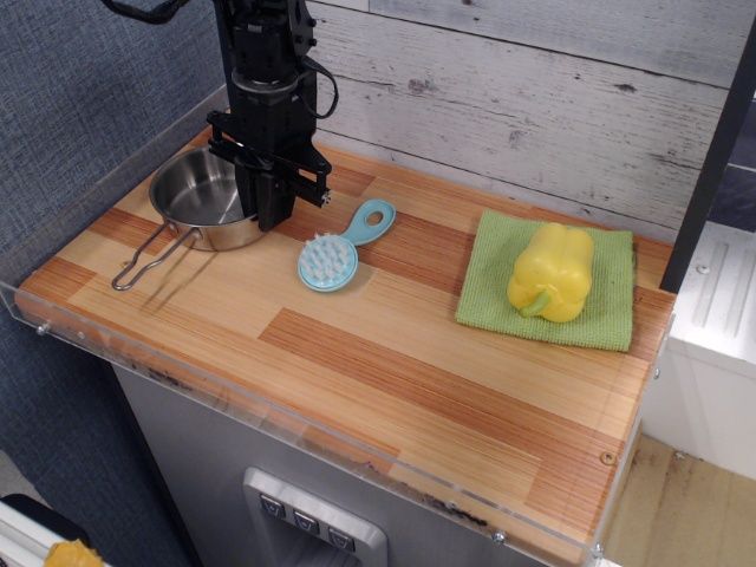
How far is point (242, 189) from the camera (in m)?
0.486
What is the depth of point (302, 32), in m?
0.419
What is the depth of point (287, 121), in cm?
45.3
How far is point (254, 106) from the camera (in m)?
0.441
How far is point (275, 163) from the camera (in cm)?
46.5
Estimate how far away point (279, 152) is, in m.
0.455
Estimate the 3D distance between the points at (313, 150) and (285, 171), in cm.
2.3
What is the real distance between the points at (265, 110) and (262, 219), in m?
0.083
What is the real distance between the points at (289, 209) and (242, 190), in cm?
3.6
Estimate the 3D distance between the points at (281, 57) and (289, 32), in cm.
1.7
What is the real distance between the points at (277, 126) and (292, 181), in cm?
3.7
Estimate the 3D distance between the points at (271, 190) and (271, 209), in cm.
1.6
